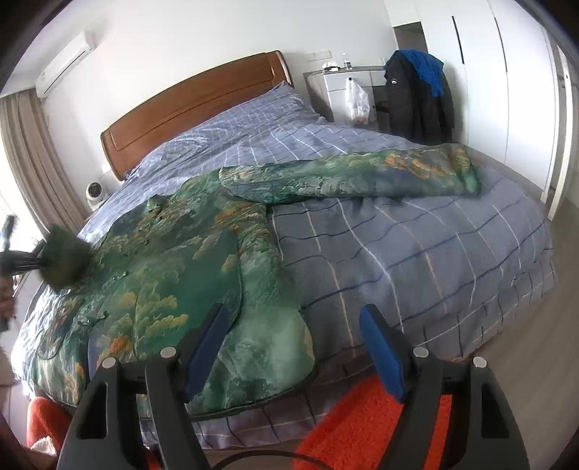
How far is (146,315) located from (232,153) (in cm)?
72.3

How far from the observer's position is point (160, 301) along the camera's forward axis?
20.1 cm

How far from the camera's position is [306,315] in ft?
0.615

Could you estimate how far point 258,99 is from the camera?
1.509 m

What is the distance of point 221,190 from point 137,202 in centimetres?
59.2

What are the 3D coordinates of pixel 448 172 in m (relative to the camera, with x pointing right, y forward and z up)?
(0.226, 0.252, 0.110)

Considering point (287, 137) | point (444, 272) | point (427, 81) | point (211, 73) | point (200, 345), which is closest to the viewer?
point (200, 345)

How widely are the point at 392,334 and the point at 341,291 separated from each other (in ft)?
0.388

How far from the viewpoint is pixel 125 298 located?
0.738 ft

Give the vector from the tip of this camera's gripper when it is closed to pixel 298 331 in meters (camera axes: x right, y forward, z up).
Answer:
(0.002, 0.022, -0.023)

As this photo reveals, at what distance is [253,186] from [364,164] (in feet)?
0.624

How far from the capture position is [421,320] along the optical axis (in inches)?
6.64

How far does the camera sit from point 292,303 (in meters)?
0.172

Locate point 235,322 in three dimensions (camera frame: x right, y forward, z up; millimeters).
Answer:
(-46, 166, -59)

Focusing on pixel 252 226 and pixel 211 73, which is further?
pixel 211 73

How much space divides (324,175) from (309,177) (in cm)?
2.4

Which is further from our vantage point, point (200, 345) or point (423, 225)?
point (423, 225)

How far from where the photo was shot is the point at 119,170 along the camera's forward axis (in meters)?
1.548

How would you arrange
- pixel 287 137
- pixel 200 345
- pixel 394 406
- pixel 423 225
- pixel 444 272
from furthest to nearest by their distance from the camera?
pixel 287 137 > pixel 423 225 > pixel 444 272 > pixel 394 406 > pixel 200 345

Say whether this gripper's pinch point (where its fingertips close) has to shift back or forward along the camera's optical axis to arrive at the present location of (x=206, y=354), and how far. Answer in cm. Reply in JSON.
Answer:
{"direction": "back", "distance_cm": 5.2}

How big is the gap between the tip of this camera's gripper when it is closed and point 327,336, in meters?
0.067

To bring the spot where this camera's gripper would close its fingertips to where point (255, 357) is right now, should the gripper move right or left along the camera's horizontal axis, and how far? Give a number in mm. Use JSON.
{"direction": "left", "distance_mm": 28}

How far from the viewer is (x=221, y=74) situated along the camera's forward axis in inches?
54.53

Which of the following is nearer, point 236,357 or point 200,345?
point 200,345

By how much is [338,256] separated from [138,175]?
5.272 feet

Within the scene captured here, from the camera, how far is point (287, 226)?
297 millimetres

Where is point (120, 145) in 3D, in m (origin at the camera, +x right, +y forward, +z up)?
(-1.600, 1.427, 0.946)
